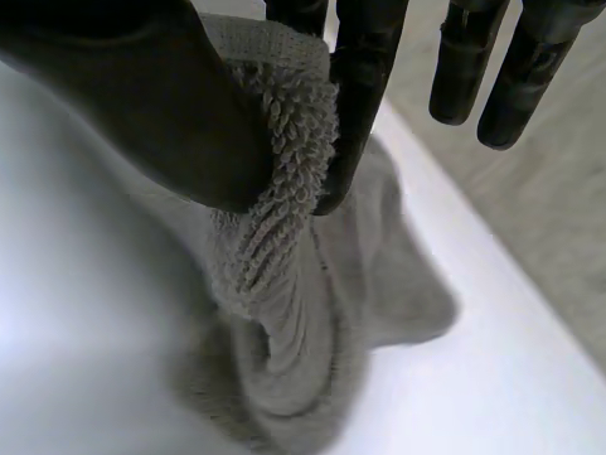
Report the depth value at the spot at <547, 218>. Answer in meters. About 0.637 m.
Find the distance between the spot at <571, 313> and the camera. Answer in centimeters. About 61.0 cm.
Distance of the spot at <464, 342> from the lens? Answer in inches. About 19.1 in.
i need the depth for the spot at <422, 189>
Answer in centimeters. About 65.2 cm.
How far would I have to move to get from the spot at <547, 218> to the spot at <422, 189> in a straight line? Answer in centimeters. About 16.4 cm.
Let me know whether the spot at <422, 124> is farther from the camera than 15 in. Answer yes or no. Yes.
